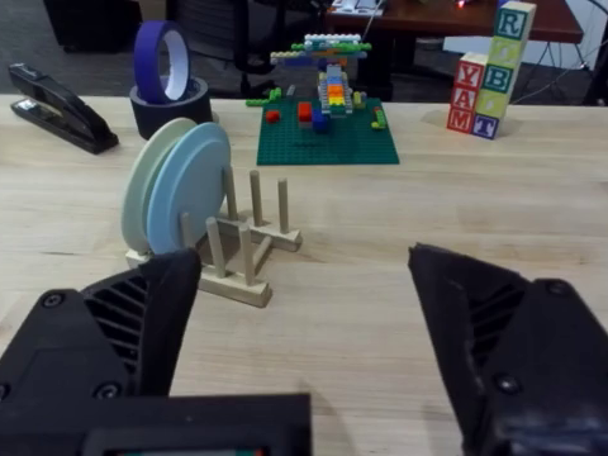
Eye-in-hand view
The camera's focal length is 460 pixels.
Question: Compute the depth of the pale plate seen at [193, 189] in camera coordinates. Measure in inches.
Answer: 13.6 in, roughly.

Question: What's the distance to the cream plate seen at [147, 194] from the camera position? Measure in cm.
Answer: Maybe 33.1 cm.

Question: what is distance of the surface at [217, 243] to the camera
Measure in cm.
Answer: Looks like 34.6 cm.

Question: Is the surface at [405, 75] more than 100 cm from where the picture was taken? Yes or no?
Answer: yes

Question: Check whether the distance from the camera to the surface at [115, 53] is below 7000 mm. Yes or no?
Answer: yes

